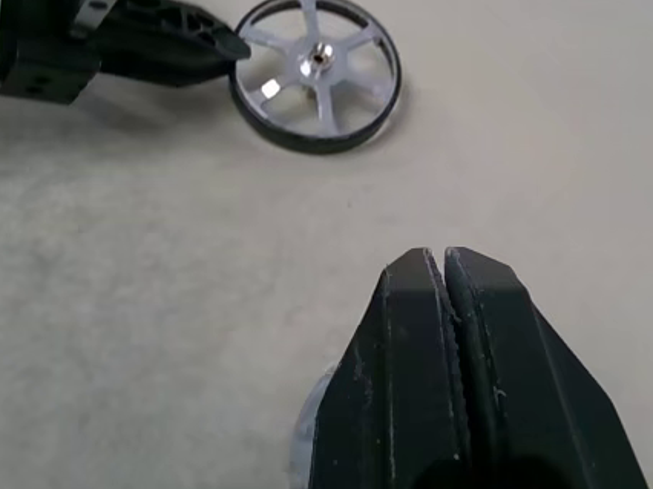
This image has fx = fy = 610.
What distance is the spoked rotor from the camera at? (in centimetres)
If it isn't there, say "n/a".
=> Depth: 29.3 cm.
